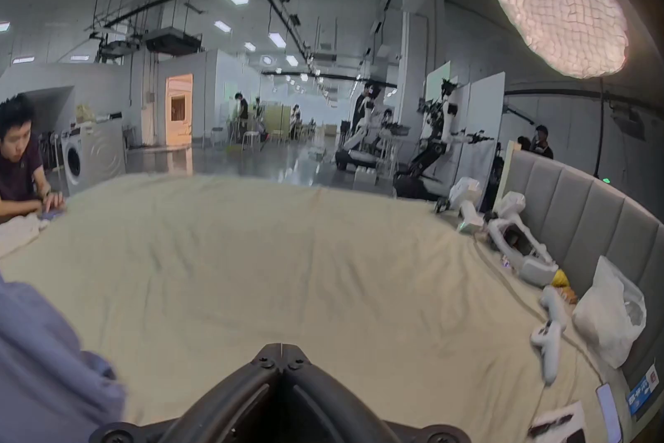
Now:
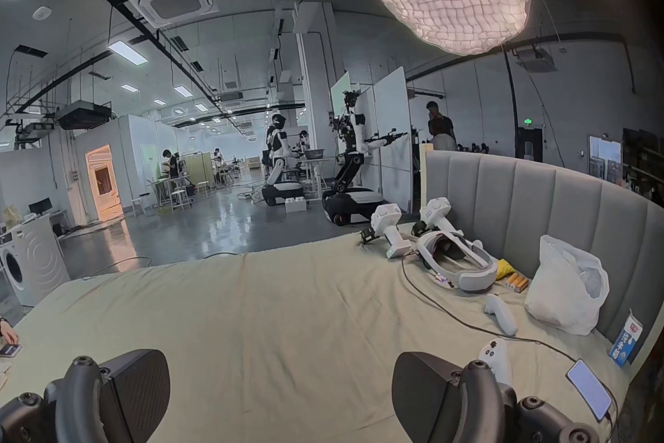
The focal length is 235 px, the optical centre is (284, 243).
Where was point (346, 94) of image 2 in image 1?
[444, 81]
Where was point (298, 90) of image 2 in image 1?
[392, 70]
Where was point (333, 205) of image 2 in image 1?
[403, 185]
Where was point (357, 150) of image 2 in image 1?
[442, 138]
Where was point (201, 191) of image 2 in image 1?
[273, 140]
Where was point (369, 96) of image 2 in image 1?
[464, 92]
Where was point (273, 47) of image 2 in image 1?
[376, 20]
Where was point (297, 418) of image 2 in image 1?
[363, 323]
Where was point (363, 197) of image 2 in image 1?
[434, 187]
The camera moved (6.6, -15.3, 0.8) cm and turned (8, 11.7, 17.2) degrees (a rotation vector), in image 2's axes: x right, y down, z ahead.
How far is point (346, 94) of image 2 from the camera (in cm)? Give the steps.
Match in image 1: (444, 81)
Lens distortion: too large to triangulate
Depth by eye ≈ 228.4 cm
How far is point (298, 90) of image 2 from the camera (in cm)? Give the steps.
Match in image 1: (392, 70)
Lens distortion: too large to triangulate
Depth by eye ≈ 620.8 cm
